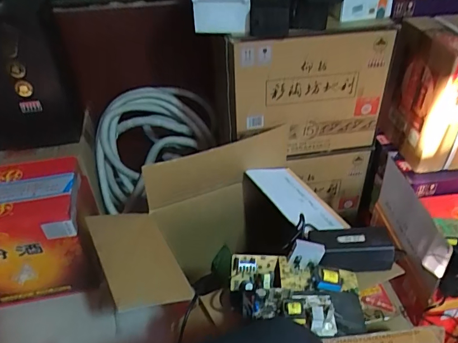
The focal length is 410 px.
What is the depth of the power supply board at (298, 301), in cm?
67.5
